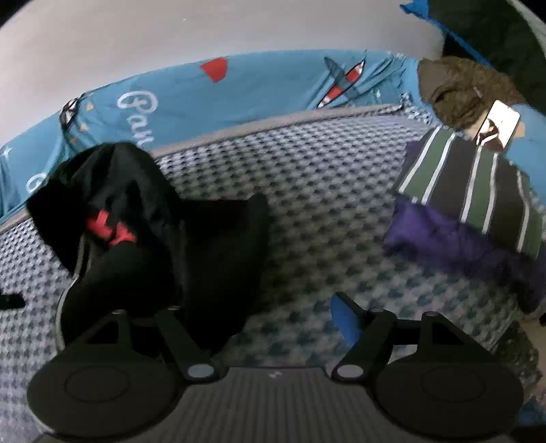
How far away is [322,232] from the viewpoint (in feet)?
0.957

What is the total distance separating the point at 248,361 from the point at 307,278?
100mm

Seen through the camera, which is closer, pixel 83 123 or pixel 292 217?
pixel 292 217

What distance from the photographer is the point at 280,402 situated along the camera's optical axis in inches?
1.84

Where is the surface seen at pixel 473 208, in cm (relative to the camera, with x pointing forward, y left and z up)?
(21.2, -21.6, 3.1)

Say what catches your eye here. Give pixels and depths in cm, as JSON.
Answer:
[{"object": "black garment", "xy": [153, 239], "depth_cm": 25.1}, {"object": "houndstooth mattress", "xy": [324, 177], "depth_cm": 36.6}, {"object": "blue printed sheet", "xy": [238, 89], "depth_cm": 46.9}]

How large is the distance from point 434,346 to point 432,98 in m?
0.628

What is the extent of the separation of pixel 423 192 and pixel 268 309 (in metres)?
0.207

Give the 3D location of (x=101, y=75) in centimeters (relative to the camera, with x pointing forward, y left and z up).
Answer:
(39.7, 40.3, 37.6)

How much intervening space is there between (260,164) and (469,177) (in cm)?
31.0

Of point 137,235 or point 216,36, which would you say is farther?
point 216,36

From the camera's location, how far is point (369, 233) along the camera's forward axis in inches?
11.08

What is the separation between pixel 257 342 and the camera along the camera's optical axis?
0.201m

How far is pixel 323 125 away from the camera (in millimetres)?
500

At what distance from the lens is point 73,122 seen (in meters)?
0.361

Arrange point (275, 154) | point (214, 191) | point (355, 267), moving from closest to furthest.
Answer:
point (355, 267) → point (214, 191) → point (275, 154)

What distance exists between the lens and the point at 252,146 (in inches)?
17.53

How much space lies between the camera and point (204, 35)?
0.449 m
